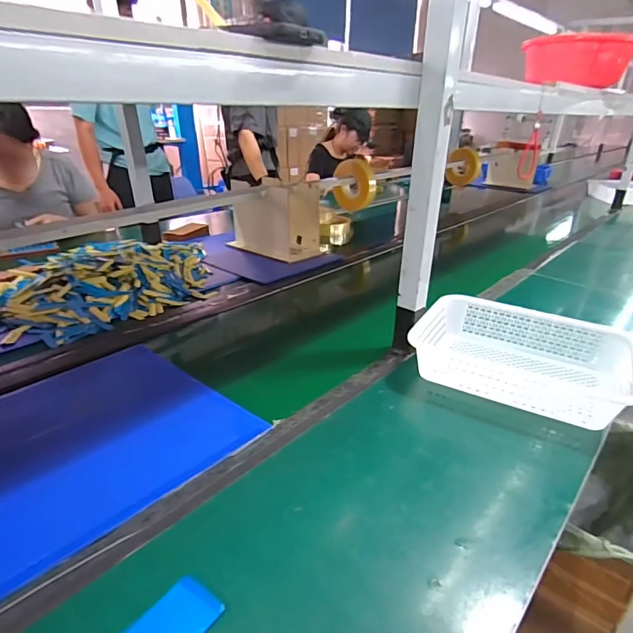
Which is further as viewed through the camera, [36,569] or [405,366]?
[405,366]

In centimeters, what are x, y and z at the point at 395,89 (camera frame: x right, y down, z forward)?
(11.7, -32.7, 69.0)

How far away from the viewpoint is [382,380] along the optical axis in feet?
2.512

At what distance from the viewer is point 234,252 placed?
1.458 meters

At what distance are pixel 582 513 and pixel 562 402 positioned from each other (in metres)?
0.486

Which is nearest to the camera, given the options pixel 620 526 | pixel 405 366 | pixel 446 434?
pixel 446 434

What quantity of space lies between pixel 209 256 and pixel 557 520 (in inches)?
46.55

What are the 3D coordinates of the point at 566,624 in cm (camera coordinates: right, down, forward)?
(45.1, 55.4, 71.0)

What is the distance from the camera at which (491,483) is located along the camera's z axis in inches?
21.69

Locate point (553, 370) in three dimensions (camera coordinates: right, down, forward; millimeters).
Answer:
(464, 109, 835)

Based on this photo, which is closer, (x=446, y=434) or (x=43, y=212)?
(x=446, y=434)

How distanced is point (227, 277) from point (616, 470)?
3.506 feet

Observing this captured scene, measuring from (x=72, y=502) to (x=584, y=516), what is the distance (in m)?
1.063

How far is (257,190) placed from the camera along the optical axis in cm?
138.6

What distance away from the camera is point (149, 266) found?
116.3cm

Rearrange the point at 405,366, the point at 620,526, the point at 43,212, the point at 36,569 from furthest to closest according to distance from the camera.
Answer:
the point at 43,212 > the point at 620,526 > the point at 405,366 > the point at 36,569

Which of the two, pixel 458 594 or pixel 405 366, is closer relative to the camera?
pixel 458 594

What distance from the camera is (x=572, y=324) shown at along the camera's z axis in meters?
0.837

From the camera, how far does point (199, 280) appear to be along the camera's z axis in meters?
1.196

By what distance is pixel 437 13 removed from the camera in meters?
0.650

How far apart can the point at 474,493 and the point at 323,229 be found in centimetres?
132.6

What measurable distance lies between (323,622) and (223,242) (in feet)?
4.193

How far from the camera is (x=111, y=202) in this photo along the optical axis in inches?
87.20
